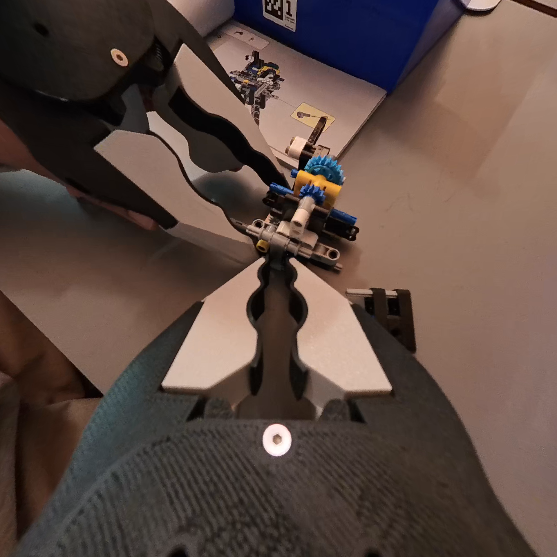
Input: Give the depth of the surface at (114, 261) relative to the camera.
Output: roughly 164 millimetres
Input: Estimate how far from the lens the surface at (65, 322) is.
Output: roughly 149 millimetres
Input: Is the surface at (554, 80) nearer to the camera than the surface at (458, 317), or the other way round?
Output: the surface at (458, 317)
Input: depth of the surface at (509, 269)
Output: roughly 171 millimetres
